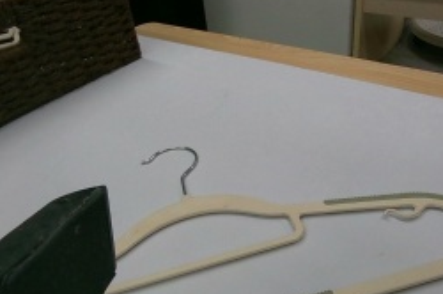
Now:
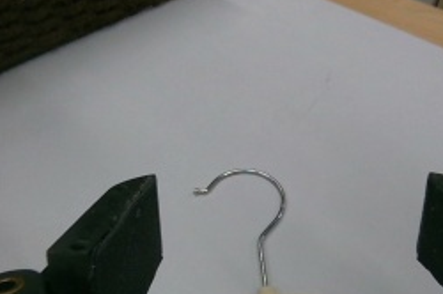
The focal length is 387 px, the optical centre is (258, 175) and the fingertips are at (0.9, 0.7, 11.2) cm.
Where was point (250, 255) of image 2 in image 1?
[177, 186]
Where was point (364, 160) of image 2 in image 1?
[247, 132]
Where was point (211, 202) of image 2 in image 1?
[152, 166]
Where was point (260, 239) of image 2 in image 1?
[182, 178]
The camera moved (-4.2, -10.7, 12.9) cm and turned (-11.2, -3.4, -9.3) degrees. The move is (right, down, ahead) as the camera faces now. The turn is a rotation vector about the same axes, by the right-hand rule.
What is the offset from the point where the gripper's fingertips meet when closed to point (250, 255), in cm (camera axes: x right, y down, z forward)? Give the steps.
Same point in image 1: (177, 186)
Lens distortion: small
Without the rotation = (177, 186) rotated by (11.2, 3.4, 9.3) degrees = (205, 99)
Parallax in y = 99 - 255 = -156 px
Pixels from centre = 99 - 175 = -76 px
Depth = (focal length * move down - pixels from centre * move ahead) / parallax = (387 * (-10.7) - (-76) * 12.9) / (-156) = (-4140.9 - (-980.4)) / (-156) = -3160.5 / (-156) = 20.3 cm
Right of the camera = (x - centre x) * depth / focal length = (250 - 258) * 20.3 / 387 = -0.4 cm
Down from the camera = (y - centre y) * depth / focal length = (255 - 175) * 20.3 / 387 = 4.2 cm
From the fingertips = (right, down, depth) - fingertips = (-0.4, 4.2, 20.3) - (0.9, 0.7, 11.2) = (-1.3, 3.5, 9.1) cm
Between the fingers? no
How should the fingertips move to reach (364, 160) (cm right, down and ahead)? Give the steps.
Same point in image 1: (247, 132)
Lens distortion: small
Without the rotation = (247, 132) rotated by (11.2, 3.4, 9.3) degrees = (284, 54)
Parallax in y = 54 - 160 = -106 px
Pixels from centre = 54 - 175 = -121 px
Depth = (focal length * move down - pixels from centre * move ahead) / parallax = (387 * (-10.7) - (-121) * 12.9) / (-106) = (-4140.9 - (-1560.9)) / (-106) = -2580 / (-106) = 24.3 cm
Right of the camera = (x - centre x) * depth / focal length = (364 - 258) * 24.3 / 387 = 6.7 cm
Down from the camera = (y - centre y) * depth / focal length = (160 - 175) * 24.3 / 387 = -0.9 cm
From the fingertips = (right, down, depth) - fingertips = (6.7, -0.9, 24.3) - (0.9, 0.7, 11.2) = (5.8, -1.6, 13.1) cm
Between the fingers? no
